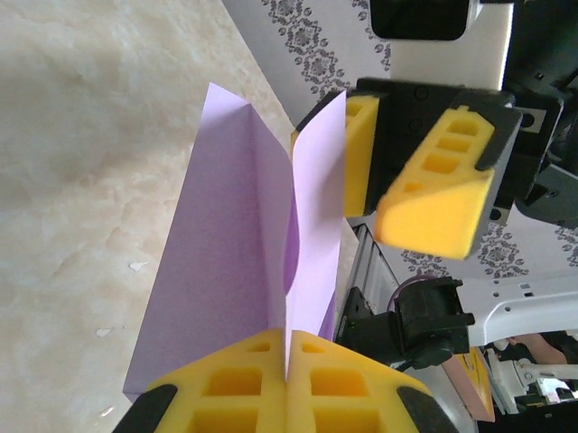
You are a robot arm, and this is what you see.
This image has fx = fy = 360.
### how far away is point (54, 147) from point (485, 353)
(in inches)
53.1 inches

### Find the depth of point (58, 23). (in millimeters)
Estimated at 279 millimeters.

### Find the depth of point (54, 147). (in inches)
9.3 inches, roughly.

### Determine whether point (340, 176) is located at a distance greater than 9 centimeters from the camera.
yes

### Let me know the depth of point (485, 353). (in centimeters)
117.7 centimeters.

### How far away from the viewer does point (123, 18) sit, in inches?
The camera is 13.8 inches from point (123, 18).

